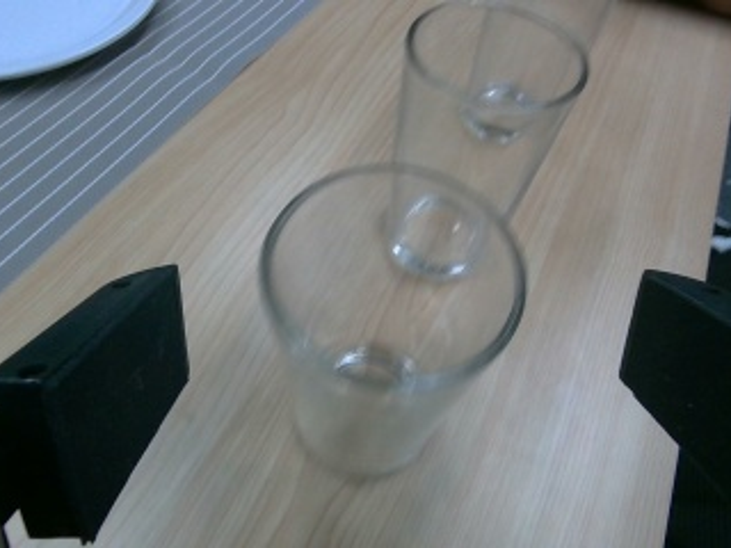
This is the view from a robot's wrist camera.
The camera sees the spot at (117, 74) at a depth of 31.3 cm.
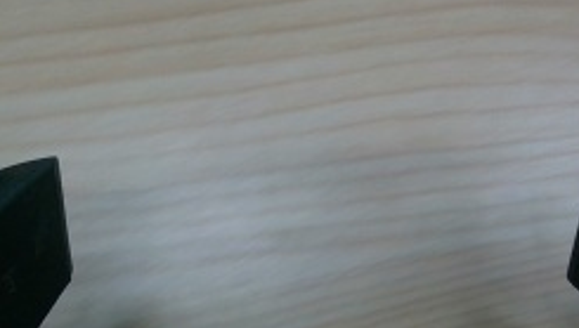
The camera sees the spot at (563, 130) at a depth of 13.0 cm.
